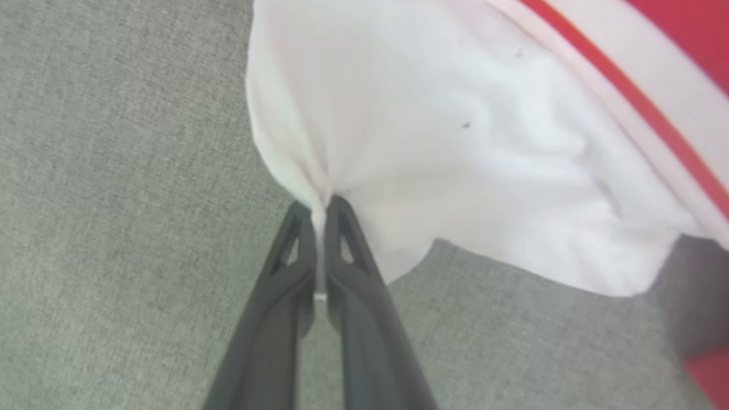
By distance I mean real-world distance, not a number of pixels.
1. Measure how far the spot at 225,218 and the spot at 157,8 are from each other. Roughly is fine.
8 cm
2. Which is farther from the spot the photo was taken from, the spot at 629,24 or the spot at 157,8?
The spot at 157,8
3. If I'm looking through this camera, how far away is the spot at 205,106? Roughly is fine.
13 cm
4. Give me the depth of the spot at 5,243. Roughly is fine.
15 cm
